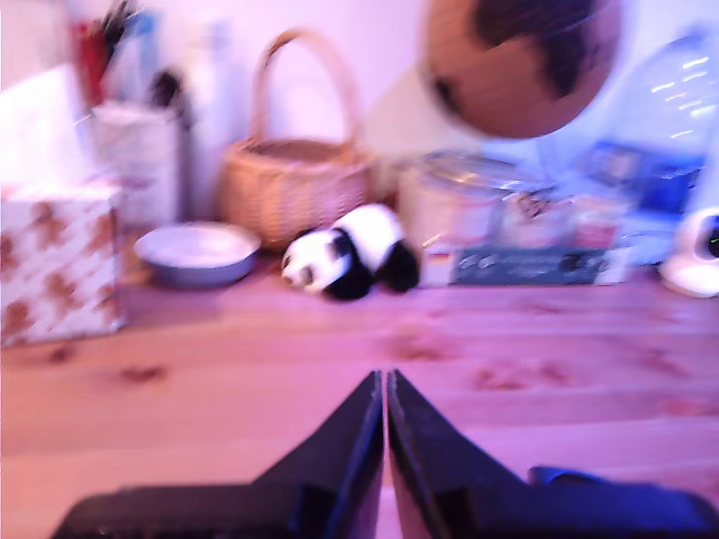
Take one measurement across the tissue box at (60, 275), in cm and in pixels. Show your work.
True size ≈ 12.7 cm
Opposite edges: (56, 185), (63, 338)
Apparent size = √((63 − 56)² + (338 − 185)²) = 153 px
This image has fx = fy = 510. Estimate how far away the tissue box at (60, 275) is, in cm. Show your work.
Distance from the camera = focal length × true size ÷ apparent size = 510 × 12.7 ÷ 153 = 42.3 cm
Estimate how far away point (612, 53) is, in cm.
57.2
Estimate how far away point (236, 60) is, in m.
0.71
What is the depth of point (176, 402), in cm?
37.7
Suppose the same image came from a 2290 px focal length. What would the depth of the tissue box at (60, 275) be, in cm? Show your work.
Distance from the camera = focal length × true size ÷ apparent size = 2290 × 12.7 ÷ 153 = 190.1 cm
